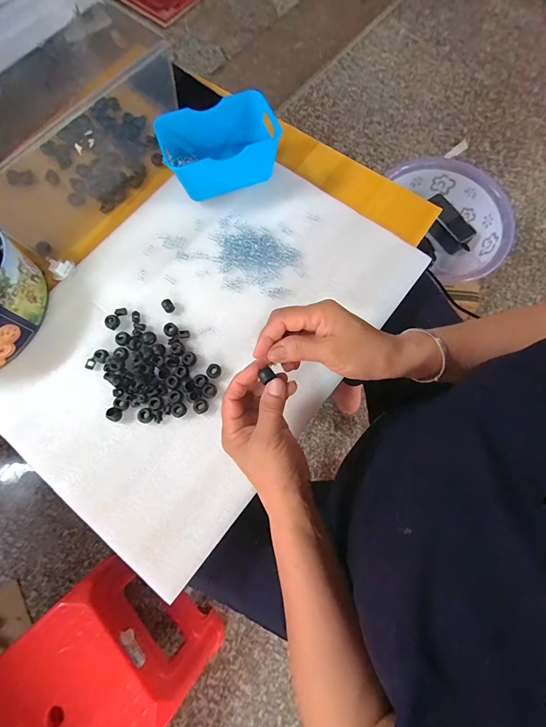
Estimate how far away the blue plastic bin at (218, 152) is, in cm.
45.8
